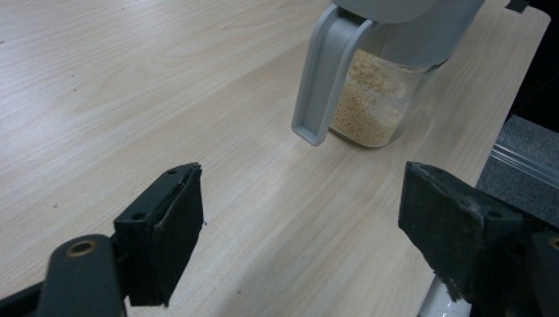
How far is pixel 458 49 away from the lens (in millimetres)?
307

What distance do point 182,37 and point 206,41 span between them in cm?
2.3

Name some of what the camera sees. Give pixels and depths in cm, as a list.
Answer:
- jar (376,99): 17.2 cm

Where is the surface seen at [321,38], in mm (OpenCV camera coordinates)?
(20, -57, 136)

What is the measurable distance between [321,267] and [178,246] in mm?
90

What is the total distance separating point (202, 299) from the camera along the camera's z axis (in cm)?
13.3

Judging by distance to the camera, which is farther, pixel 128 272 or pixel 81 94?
pixel 81 94

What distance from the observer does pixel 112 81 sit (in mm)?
224

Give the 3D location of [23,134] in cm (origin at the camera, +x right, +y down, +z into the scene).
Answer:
(-16.6, -1.6, 18.4)

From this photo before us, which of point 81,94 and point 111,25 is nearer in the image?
point 81,94

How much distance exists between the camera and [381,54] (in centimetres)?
14.7

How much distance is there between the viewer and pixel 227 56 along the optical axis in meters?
0.26

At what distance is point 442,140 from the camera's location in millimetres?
215

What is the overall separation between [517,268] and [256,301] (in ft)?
0.34

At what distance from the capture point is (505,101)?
0.26 m

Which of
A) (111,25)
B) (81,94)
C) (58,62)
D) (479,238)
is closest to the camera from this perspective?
(479,238)

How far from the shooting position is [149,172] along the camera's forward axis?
6.88 inches

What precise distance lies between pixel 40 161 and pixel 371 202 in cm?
20.3
